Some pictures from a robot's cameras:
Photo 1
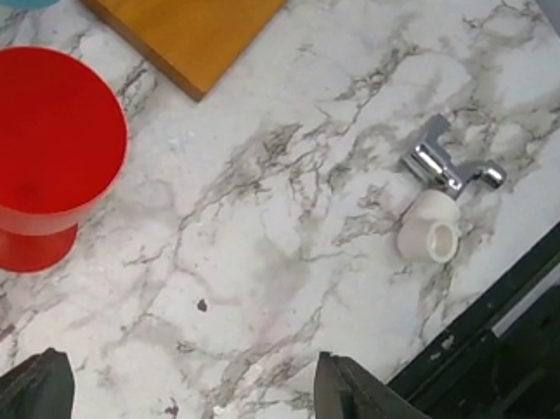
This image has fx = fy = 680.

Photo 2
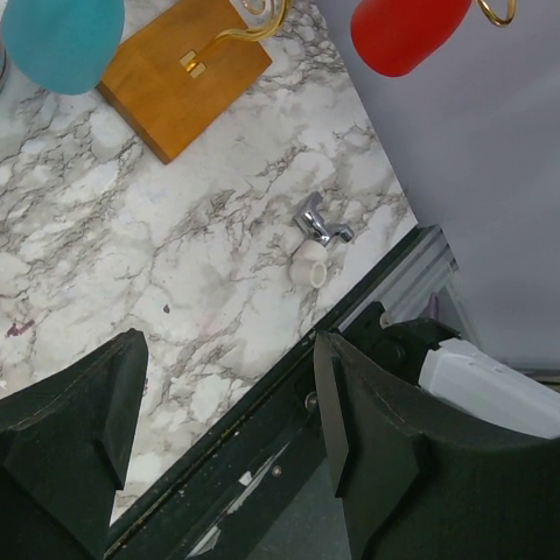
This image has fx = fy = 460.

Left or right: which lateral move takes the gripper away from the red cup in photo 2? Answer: Left.
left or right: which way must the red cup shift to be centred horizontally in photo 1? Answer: Right.
